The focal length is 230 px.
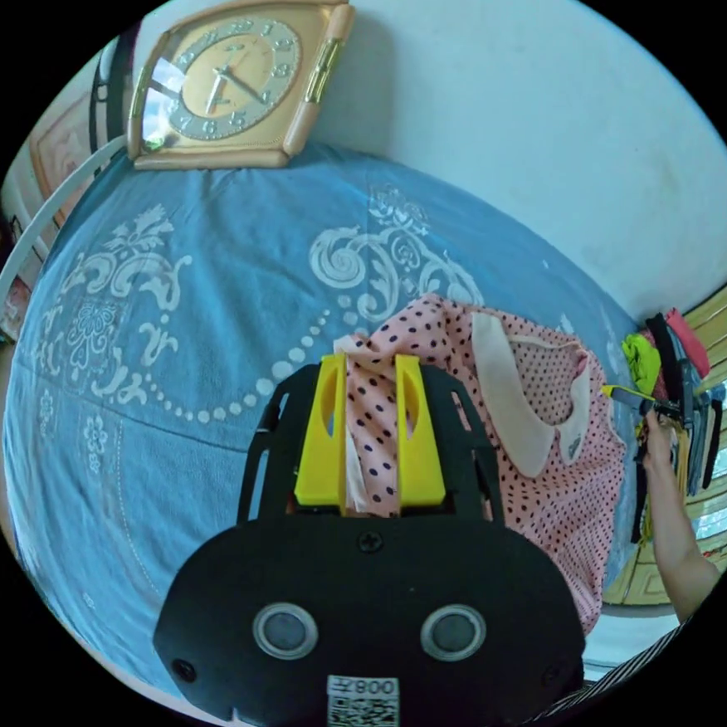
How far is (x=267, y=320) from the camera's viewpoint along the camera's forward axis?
0.689ft

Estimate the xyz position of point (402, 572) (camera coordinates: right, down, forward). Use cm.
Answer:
(0.8, 4.7, 4.0)

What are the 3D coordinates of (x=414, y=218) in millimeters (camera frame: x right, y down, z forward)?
(79, -228, 321)

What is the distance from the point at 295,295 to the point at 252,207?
0.160 metres

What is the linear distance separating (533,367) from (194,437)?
0.417 m

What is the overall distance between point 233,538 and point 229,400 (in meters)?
0.156

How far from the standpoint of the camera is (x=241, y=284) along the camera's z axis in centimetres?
21.3

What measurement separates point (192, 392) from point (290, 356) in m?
0.095

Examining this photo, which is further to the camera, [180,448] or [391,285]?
[391,285]

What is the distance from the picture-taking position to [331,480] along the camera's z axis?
0.065 metres

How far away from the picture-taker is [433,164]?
1.241 feet

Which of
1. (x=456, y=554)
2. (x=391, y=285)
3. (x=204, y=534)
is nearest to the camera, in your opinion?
(x=456, y=554)

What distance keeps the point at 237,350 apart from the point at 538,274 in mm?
556

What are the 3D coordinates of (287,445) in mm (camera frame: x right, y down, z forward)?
(-26, 28, 75)

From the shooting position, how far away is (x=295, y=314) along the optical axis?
0.221 meters

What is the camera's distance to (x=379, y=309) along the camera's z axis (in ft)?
0.818

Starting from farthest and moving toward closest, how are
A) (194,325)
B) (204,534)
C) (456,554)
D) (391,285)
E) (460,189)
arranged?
(460,189), (391,285), (194,325), (204,534), (456,554)

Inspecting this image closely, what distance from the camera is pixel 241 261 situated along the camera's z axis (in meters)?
0.221

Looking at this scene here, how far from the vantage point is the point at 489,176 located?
37.6 centimetres

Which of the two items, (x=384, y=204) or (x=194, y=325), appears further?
(x=384, y=204)

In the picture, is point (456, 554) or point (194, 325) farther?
point (194, 325)

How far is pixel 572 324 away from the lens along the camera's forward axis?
0.386 meters

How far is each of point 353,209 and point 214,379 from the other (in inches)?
11.11
